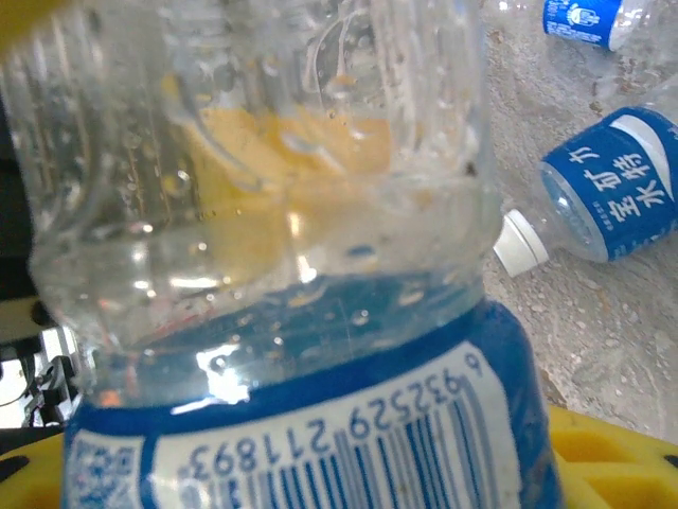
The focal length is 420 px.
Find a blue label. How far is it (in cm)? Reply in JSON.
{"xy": [585, 20], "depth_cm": 23.6}
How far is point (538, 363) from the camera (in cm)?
22.3
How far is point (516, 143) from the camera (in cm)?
27.0
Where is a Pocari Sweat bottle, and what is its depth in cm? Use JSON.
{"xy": [604, 204], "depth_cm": 17.8}
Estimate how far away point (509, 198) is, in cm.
26.0
